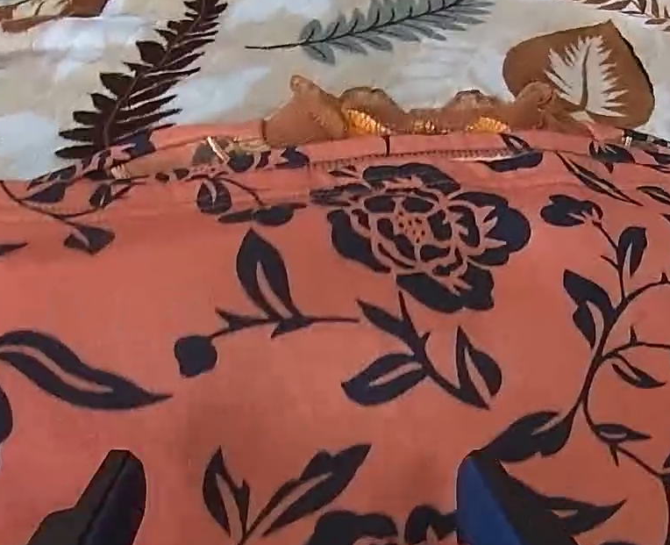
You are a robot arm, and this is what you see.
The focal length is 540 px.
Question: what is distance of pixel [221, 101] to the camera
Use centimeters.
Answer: Roughly 26.9 centimeters.

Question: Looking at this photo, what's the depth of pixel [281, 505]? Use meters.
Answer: Roughly 0.120 meters.

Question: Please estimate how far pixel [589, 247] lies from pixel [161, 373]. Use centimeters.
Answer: Roughly 15.1 centimeters.

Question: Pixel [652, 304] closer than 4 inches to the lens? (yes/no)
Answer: No.

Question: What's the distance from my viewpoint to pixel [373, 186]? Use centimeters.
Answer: Roughly 19.7 centimeters.

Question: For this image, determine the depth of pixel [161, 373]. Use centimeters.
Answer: Roughly 13.3 centimeters.

